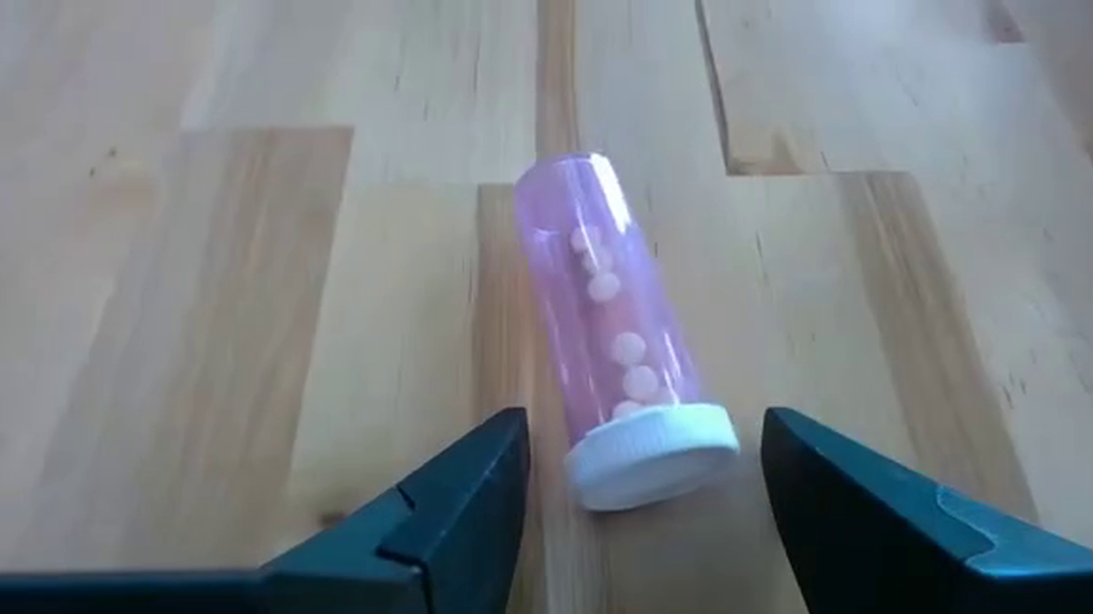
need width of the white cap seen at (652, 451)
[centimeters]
Something like 3 cm.
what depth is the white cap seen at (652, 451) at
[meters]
The camera is 0.09 m from the white cap seen at (652, 451).
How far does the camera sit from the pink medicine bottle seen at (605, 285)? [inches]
5 in, roughly.
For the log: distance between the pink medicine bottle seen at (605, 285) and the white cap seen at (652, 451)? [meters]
Roughly 0.04 m in a straight line.
